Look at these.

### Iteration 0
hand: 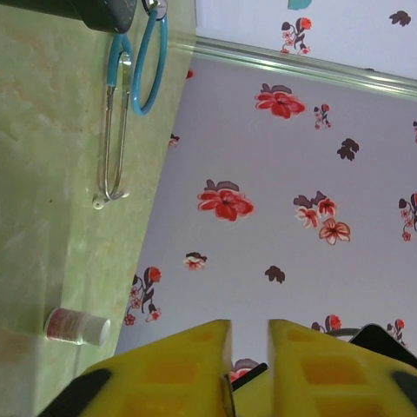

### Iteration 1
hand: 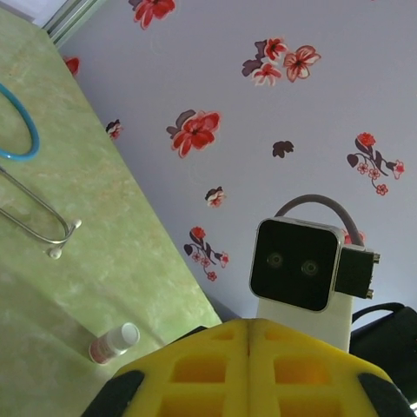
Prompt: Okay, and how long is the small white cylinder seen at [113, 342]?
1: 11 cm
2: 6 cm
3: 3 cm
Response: 2

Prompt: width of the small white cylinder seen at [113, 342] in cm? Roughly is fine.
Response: 3 cm

